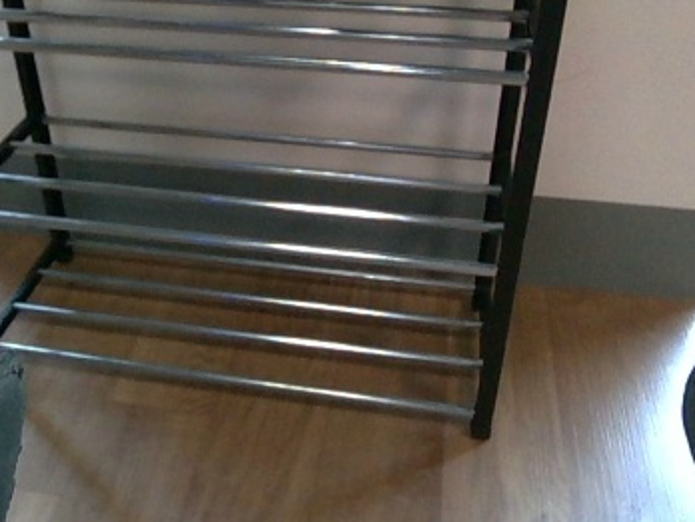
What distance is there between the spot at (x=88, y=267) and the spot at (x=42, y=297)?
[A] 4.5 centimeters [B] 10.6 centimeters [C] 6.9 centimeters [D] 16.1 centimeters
C
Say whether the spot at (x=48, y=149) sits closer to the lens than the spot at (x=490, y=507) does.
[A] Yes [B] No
B
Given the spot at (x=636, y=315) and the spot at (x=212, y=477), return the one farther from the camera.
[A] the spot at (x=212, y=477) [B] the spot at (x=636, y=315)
B
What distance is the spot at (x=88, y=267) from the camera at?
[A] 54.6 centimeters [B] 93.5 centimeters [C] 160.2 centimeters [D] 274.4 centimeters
B
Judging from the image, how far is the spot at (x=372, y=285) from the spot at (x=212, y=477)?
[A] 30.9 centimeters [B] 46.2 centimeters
A
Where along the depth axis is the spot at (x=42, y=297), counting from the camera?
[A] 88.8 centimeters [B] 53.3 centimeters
A
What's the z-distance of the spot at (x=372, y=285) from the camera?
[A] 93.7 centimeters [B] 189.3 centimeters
A
